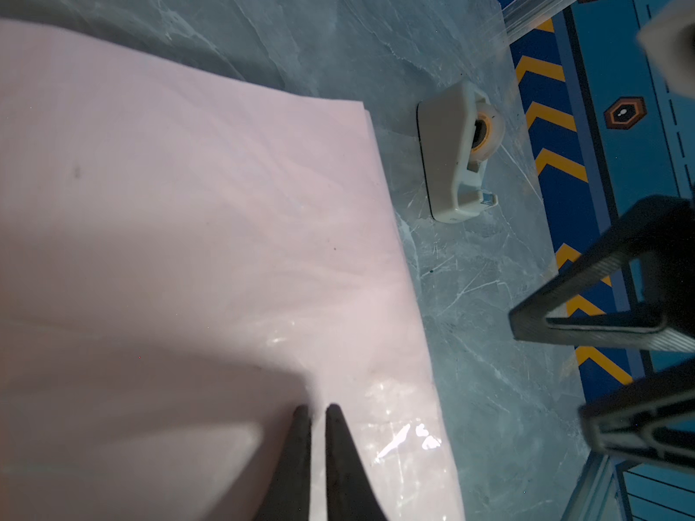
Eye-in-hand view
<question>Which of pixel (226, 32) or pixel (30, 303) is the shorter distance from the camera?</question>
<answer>Pixel (30, 303) is in front.</answer>
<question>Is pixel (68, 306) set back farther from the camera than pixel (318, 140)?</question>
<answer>No.</answer>
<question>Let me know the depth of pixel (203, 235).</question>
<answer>The camera is 8.2 cm from pixel (203, 235).</answer>
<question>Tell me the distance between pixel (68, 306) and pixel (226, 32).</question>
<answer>Straight line: 18.6 cm.</answer>
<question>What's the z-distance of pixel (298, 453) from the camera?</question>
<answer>Pixel (298, 453) sits about 7.2 cm away.</answer>
